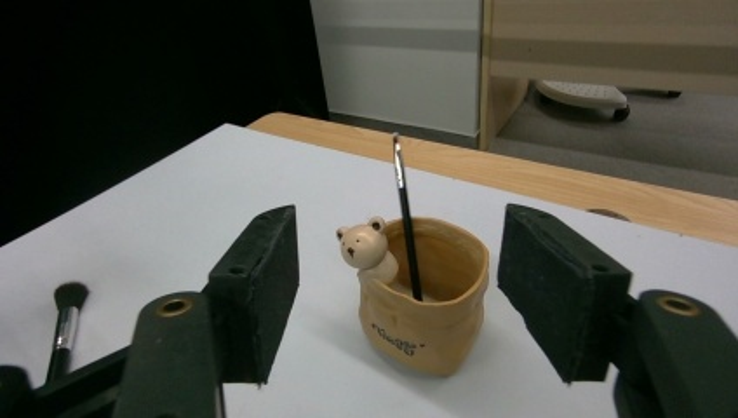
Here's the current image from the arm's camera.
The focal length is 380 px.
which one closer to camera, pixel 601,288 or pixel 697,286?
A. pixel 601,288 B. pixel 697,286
A
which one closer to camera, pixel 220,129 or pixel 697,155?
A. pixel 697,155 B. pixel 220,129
B
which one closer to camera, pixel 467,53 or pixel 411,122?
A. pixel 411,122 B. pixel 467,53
B
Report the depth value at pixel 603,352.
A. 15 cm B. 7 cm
B
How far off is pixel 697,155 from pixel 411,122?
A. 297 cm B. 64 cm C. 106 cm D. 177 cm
C
